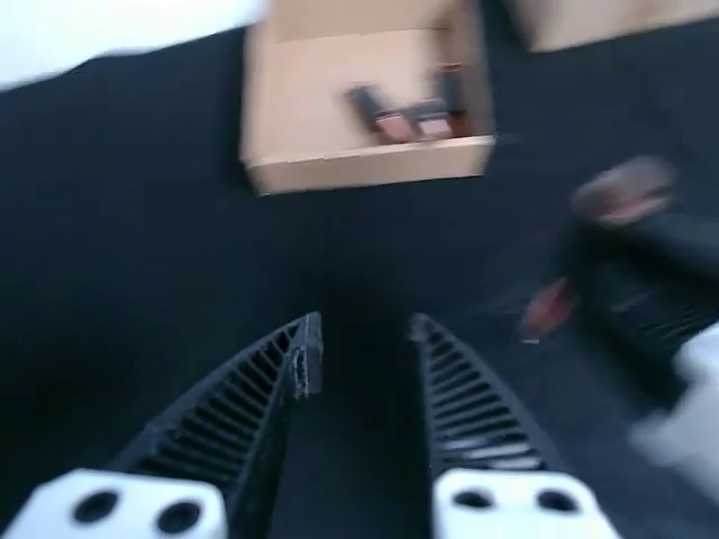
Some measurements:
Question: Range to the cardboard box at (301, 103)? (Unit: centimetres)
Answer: roughly 37 cm

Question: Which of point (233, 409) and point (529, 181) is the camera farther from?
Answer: point (529, 181)

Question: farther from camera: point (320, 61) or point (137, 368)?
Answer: point (320, 61)

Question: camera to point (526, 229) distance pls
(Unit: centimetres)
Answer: roughly 34 cm

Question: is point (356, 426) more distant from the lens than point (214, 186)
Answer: no

